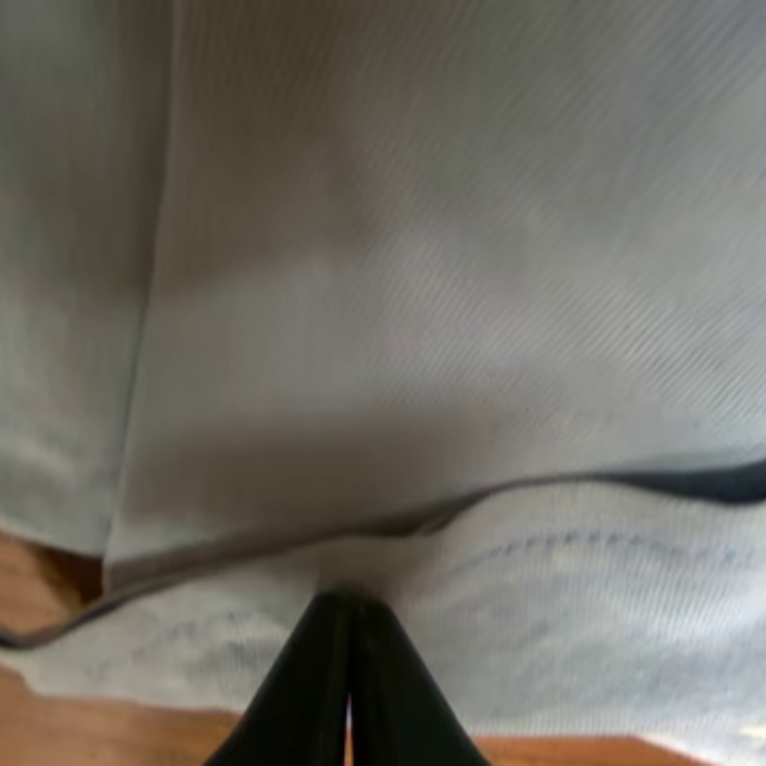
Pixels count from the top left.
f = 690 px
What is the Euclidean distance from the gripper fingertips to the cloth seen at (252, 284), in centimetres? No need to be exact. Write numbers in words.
five centimetres

